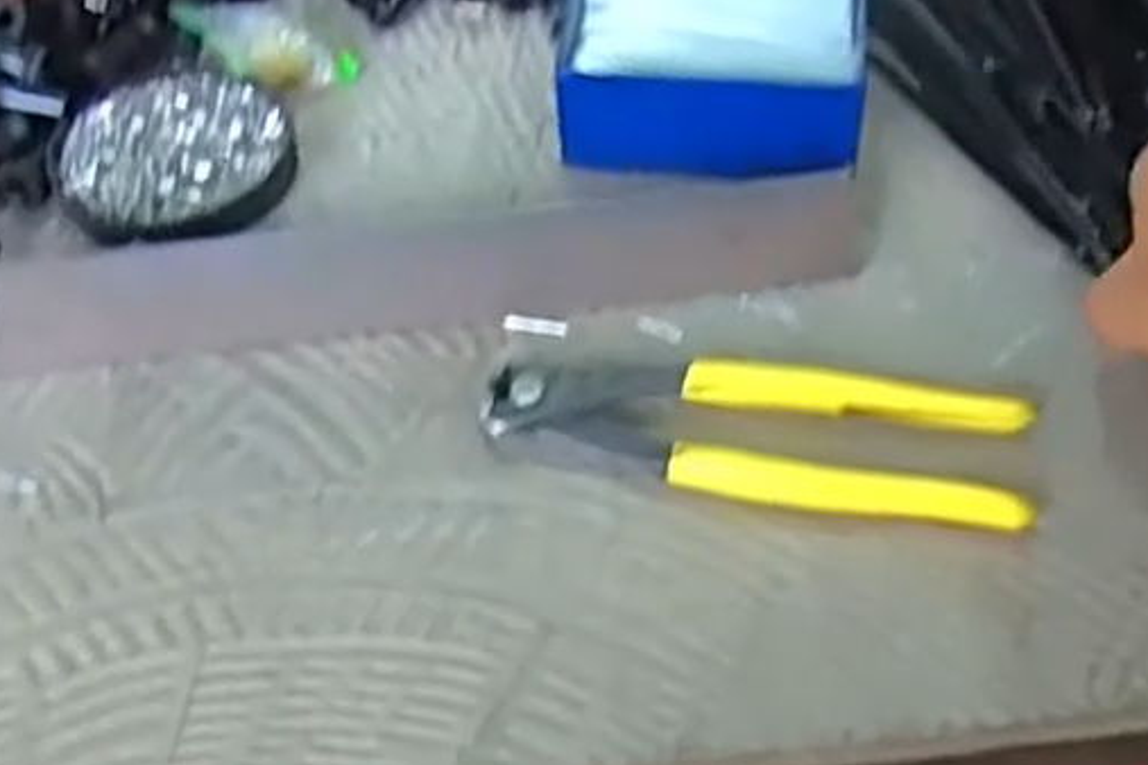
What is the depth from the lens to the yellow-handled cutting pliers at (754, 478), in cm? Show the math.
Edges: (486, 432), (1030, 499)
Physical size across the line of sight: about 16.6 cm
Apparent size = sqrt((1030 - 486)^2 + (499 - 432)^2) = 548 px
Focal length: about 1530 px
Distance from the camera = focal length * physical size / apparent size = 1530 * 16.6 / 548 = 46.3 cm
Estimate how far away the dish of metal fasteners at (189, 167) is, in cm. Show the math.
Edges: (54, 156), (298, 156)
Physical size across the line of sight: about 8.8 cm
Apparent size = 298 - 54 = 244 px
Distance from the camera = focal length * physical size / apparent size = 1530 * 8.8 / 244 = 55.2 cm
